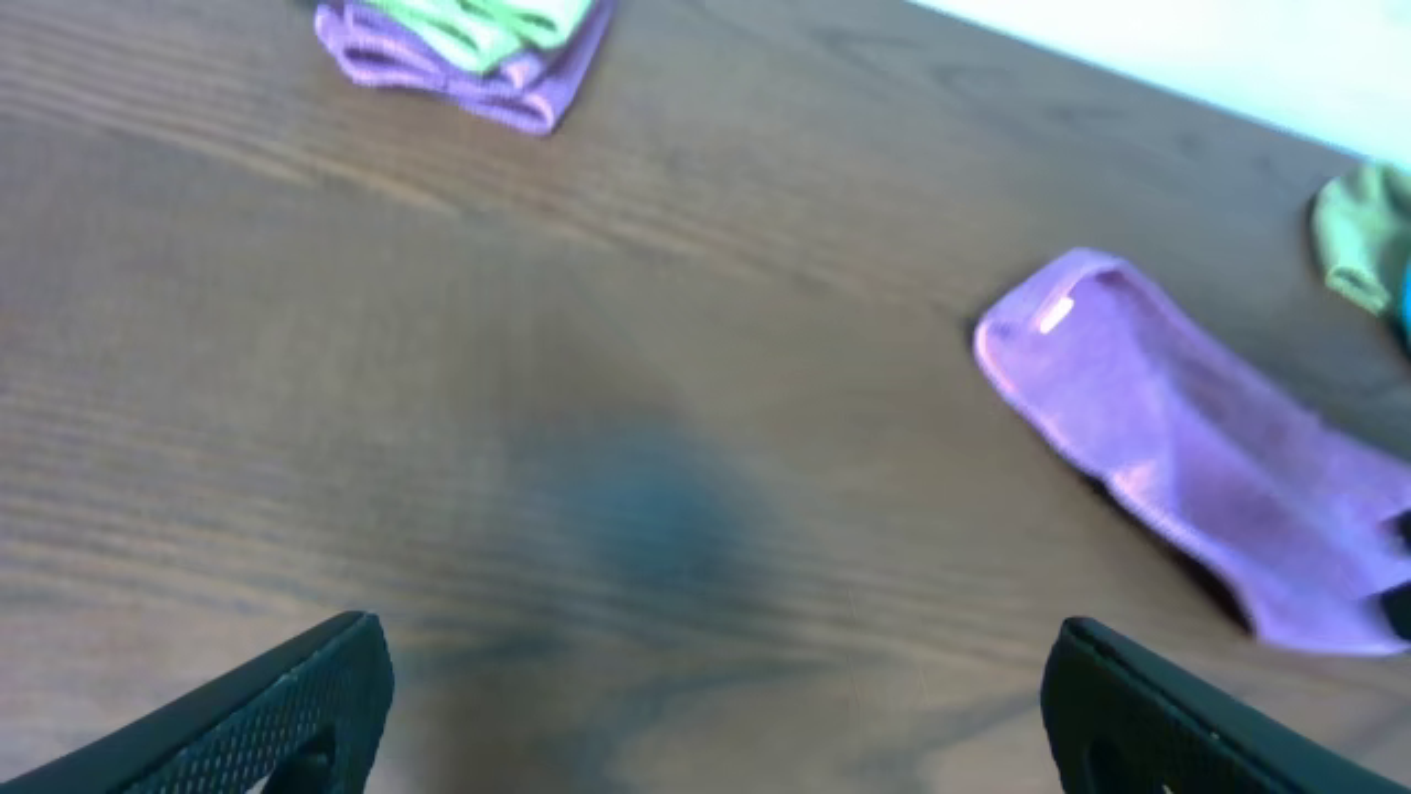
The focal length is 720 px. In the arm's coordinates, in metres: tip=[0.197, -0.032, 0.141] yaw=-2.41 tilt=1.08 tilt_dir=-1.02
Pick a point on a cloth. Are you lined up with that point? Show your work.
Cloth: pixel (1266, 495)
Going straight down, the gripper lands at: (550, 778)
Gap right in the picture: about 0.330 m
Gap up in the picture: about 0.132 m
Picture right, in the arm's axes = (cos(yaw), sin(yaw)) = (cos(-2.41), sin(-2.41)) = (-0.744, -0.668)
Picture up, in the arm's axes = (-sin(yaw), cos(yaw)) = (0.668, -0.744)
Move = gap right * picture right + gap up * picture up = 0.330 * (-0.744, -0.668) + 0.132 * (0.668, -0.744) = (-0.157, -0.319) m
New position = tip + move = (0.197, -0.032) + (-0.157, -0.319) = (0.040, -0.351) m
Distance to move = sqrt((-0.157)^2 + (-0.319)^2) = 0.356 m
Lined up (within 0.02 m)? 0.356 >= 0.02, so no
